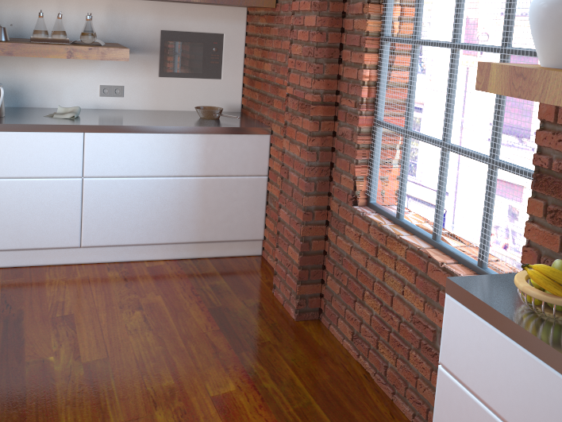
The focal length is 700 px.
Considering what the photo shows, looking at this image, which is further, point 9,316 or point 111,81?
point 111,81

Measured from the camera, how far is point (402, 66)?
299cm

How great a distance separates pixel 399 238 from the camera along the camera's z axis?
2.99 meters

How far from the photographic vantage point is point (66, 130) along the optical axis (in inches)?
161

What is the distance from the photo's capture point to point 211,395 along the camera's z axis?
9.92 feet

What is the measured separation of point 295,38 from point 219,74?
1455 millimetres

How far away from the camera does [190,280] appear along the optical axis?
4.22 meters

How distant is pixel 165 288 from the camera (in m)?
4.08

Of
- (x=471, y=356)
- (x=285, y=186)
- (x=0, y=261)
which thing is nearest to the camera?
(x=471, y=356)

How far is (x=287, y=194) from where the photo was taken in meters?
3.84

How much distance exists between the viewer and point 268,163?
455cm

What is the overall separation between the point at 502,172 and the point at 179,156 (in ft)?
13.0

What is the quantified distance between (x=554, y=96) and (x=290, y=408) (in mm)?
1852

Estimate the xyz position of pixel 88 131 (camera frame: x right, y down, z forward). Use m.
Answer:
(-1.15, -0.47, 4.12)

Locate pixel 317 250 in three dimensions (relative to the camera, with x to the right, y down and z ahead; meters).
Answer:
(0.19, 0.20, 3.73)

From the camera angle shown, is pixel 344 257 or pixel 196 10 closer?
pixel 344 257

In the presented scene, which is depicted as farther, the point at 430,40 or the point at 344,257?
the point at 344,257

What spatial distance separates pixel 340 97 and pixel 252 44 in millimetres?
1595

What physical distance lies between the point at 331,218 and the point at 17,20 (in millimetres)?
2515

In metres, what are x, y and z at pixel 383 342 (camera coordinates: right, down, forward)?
(0.45, 0.57, 3.17)

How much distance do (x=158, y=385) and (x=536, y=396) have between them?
1.79 m

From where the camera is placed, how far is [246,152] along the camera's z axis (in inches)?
177

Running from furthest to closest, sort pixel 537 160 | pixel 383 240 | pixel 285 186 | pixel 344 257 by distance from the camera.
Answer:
pixel 285 186, pixel 344 257, pixel 383 240, pixel 537 160
